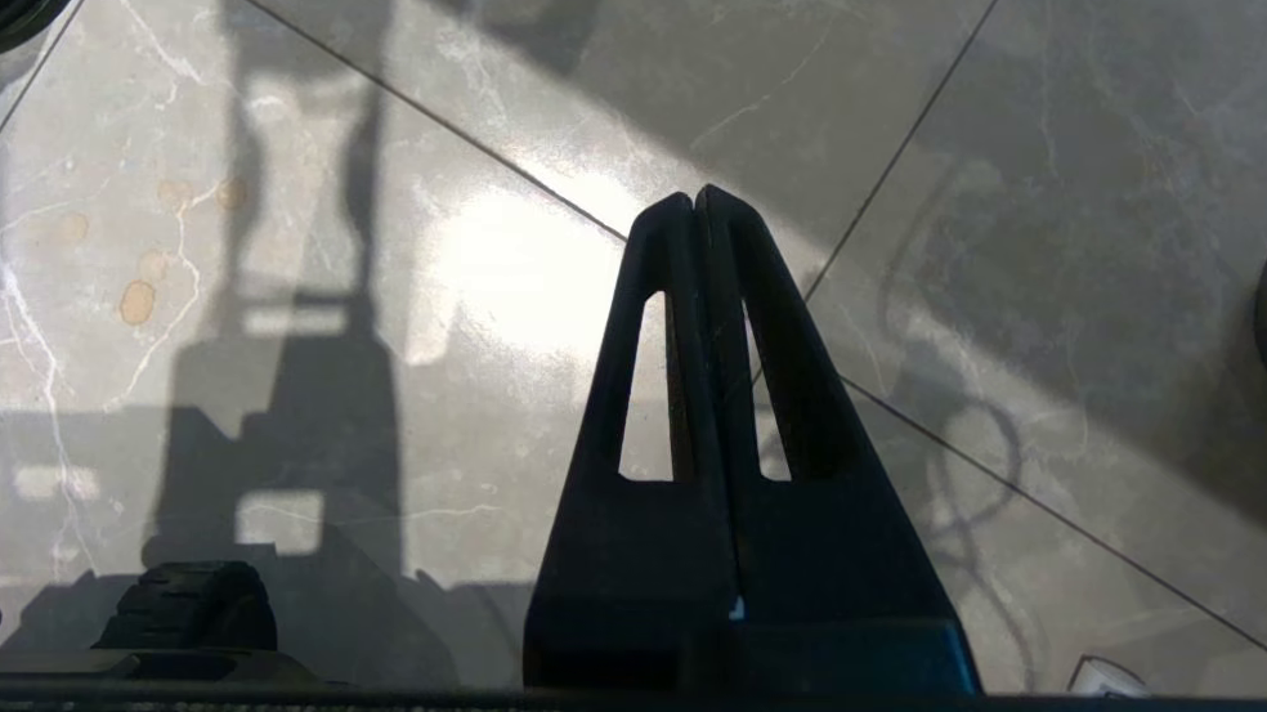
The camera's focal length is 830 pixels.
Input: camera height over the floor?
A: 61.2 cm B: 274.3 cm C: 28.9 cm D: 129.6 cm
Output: A
